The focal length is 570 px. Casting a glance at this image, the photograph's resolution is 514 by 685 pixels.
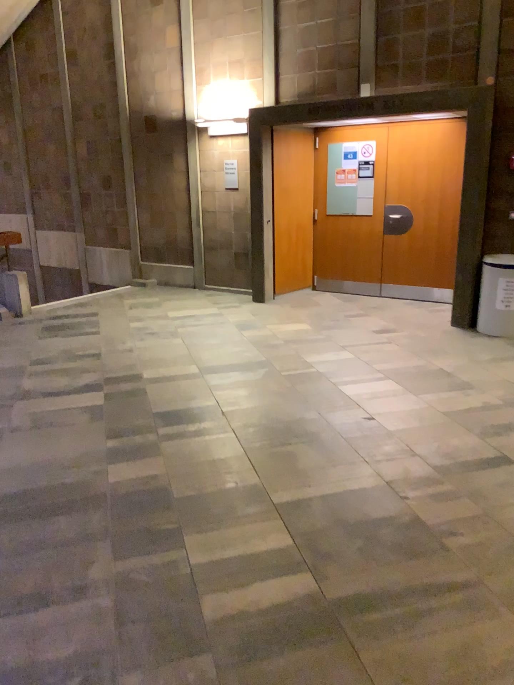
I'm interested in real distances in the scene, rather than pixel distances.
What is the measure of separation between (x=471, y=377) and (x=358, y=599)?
105 inches

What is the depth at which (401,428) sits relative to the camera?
3.47 m

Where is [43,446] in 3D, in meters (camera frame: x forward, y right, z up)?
(3.32, -1.25, -0.65)

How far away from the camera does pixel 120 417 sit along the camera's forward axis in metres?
3.68

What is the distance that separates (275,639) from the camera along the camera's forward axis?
1.91 meters

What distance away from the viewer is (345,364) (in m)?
4.66

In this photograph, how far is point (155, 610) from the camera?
6.71 ft

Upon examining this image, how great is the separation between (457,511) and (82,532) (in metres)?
1.69

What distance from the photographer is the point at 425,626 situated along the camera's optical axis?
195cm

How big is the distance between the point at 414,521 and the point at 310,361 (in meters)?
2.28

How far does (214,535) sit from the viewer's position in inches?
97.0

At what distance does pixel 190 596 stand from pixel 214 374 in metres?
2.39

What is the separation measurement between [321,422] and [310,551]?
127 cm

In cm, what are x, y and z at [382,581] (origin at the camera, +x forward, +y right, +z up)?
(218, 49, -94)

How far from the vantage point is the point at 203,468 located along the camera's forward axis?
3021mm

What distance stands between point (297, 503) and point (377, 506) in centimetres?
38

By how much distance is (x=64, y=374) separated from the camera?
14.8 feet

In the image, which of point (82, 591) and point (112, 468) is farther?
point (112, 468)

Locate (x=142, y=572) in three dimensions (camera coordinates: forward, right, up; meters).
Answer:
(2.24, -0.45, -0.94)
